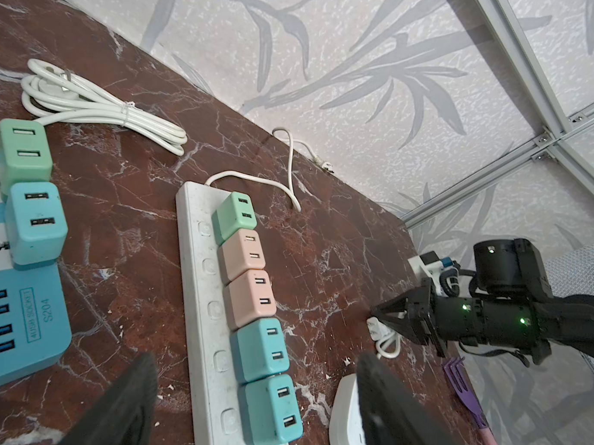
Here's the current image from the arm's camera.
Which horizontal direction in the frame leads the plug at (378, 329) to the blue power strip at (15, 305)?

left

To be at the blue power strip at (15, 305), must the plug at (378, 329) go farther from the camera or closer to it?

closer

